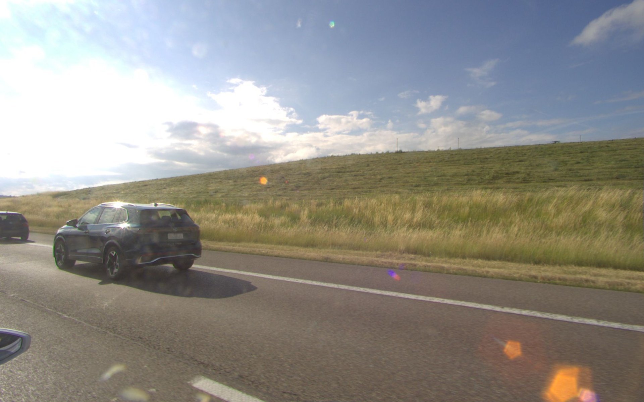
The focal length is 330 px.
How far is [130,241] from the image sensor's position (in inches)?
265

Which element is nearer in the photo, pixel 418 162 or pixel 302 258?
pixel 302 258

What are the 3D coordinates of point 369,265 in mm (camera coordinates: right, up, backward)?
(1337, -1604, -9431)

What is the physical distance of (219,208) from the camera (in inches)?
1153

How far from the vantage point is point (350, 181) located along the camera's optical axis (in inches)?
1766

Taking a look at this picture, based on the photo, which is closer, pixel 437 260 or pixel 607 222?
pixel 437 260

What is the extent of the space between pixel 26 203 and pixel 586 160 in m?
85.3

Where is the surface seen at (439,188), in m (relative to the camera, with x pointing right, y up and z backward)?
(11.87, 1.86, -33.35)

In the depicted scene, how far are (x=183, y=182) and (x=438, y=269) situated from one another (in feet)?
246

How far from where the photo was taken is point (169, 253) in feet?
22.8

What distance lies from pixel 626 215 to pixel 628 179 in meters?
14.7

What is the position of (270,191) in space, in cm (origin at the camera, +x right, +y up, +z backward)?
(-697, 204, -4462)

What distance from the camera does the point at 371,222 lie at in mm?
21253

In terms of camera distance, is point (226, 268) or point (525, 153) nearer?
point (226, 268)

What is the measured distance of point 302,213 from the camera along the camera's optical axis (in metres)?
23.1

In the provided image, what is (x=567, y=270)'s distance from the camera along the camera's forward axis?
8.73 metres

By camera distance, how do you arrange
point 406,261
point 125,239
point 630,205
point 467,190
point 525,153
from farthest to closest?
point 525,153 > point 467,190 > point 630,205 > point 406,261 > point 125,239

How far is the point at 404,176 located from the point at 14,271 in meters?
40.7

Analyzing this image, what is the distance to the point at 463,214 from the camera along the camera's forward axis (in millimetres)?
19170

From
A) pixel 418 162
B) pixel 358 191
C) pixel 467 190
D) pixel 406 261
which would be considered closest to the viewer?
pixel 406 261

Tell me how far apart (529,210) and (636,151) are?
34.4 meters

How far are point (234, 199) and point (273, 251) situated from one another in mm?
25508

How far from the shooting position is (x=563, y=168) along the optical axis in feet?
113
